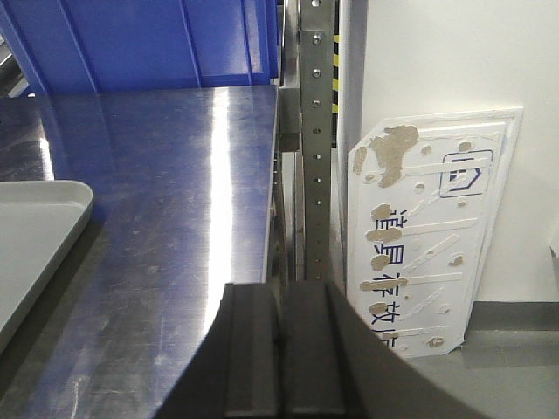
Seen from the camera, the white panel at (428, 236) lies at a depth of 36.2 inches.
The estimated depth of the surface at (420, 181) from the camera is 33.5 inches.
From the viewpoint of this photo, the surface at (415, 220) is 35.4 inches away.
In the real scene, the surface at (415, 220) and the white panel at (428, 236) are separated by 2.1 inches, point to point.
